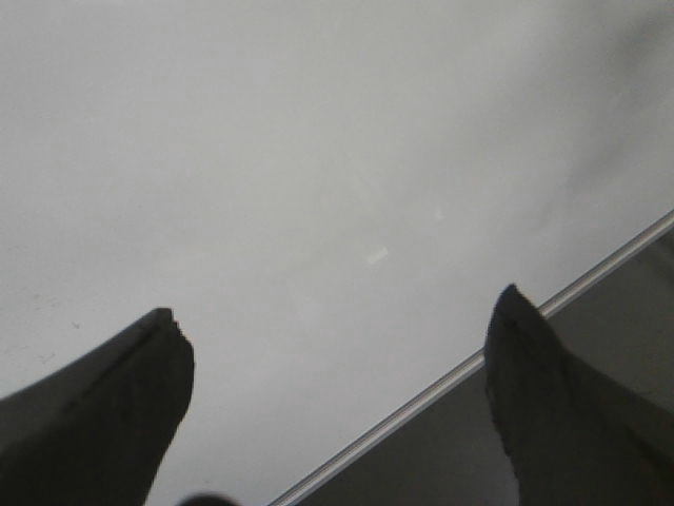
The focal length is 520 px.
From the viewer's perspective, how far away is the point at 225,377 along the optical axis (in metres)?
0.36

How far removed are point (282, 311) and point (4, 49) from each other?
0.710 ft

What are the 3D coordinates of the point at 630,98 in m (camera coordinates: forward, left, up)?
(0.406, -0.228, 0.102)

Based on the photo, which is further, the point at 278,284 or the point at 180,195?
the point at 278,284

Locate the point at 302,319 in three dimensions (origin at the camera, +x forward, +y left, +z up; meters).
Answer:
(0.365, 0.025, -0.064)

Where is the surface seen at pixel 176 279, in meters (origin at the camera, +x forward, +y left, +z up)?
(0.320, 0.100, -0.031)

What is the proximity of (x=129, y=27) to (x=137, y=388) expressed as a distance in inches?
9.03

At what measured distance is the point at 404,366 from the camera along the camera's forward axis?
0.42 m

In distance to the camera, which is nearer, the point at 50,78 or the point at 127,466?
the point at 127,466

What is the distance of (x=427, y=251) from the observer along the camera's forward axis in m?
0.39

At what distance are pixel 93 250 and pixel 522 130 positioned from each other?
299 mm

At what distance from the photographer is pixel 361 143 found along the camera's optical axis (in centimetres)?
33.6

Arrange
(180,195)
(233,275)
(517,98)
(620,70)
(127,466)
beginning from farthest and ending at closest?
(620,70), (517,98), (233,275), (180,195), (127,466)

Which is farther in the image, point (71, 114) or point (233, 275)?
point (233, 275)

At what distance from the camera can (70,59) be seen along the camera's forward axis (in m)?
0.26

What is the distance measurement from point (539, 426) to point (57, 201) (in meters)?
0.27

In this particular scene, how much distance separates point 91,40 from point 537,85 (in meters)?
0.29

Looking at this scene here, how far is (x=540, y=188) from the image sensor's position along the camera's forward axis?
0.41 meters

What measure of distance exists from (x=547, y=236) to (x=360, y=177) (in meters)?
0.18

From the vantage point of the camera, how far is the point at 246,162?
12.26 inches

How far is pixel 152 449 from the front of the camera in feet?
0.31

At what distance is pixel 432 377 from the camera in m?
0.44

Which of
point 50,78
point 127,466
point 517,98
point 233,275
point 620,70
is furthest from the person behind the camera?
point 620,70
